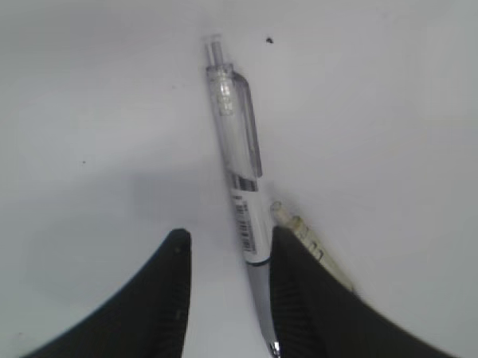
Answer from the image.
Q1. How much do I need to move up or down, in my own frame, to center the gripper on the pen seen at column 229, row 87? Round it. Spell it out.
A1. Four centimetres up.

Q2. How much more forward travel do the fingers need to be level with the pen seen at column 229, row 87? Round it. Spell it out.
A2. Five centimetres.

